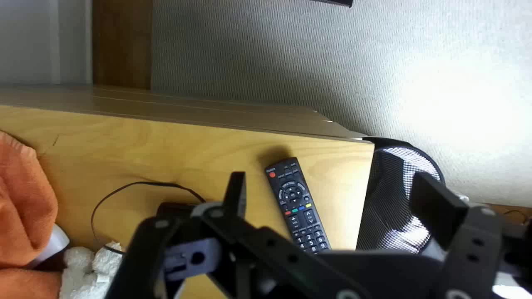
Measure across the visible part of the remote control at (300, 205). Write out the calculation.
Physical size: about 4.9 cm
Endpoints: (281, 213), (312, 201)
Size in pixels = sqrt((312 - 281)^2 + (213 - 201)^2) = 33 px
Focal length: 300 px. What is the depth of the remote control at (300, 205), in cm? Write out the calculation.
Depth = focal length * physical size / size in pixels = 300 * 4.9 / 33 = 44.5 cm
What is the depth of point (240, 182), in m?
0.143
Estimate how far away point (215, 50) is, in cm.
112.7
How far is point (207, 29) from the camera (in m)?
1.113
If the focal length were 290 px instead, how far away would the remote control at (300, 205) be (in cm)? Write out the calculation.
Depth = focal length * physical size / size in pixels = 290 * 4.9 / 33 = 43.1 cm
